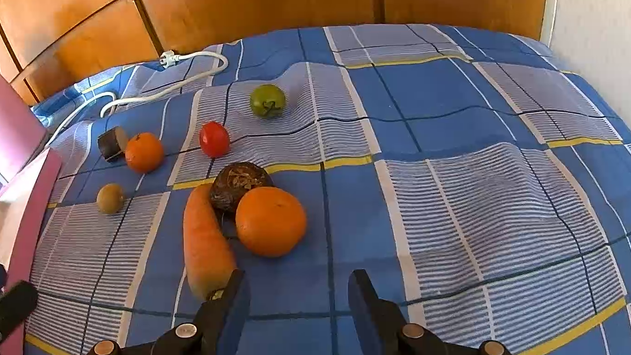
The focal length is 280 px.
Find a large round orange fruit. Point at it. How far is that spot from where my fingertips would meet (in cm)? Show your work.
Where the fingertips would meet: pixel (300, 278), depth ≈ 12.9 cm
Large round orange fruit: pixel (270, 216), depth ≈ 14.8 cm
Ahead = object depth − fingertip depth = 14.8 − 12.9 = 1.9 cm
Right of the fingertips ≈ -1.6 cm
Down from the fingertips ≈ -2.8 cm
Total distance = √(ahead² + right² + down²) = √(1.9² + (-1.6)² + (-2.8)²) = 3.7 cm
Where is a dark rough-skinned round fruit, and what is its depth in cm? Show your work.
Position in the image: (236, 179)
Edges: (211, 202), (260, 167)
Size in the image = √((260 − 211)² + (202 − 167)²) = 60 px
True size ≈ 4.0 cm
Depth = focal length × true size ÷ size in the image = 280 × 4.0 ÷ 60 = 18.7 cm
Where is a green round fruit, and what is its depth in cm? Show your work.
Position in the image: (267, 100)
Edges: (249, 100), (286, 100)
Size in the image = 286 − 249 = 37 px
True size ≈ 3.3 cm
Depth = focal length × true size ÷ size in the image = 280 × 3.3 ÷ 37 = 25.0 cm
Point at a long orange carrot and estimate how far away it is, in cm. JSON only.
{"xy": [208, 256], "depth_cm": 14.1}
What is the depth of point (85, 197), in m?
0.236
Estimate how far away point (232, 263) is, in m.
0.143
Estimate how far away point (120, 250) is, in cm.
18.4
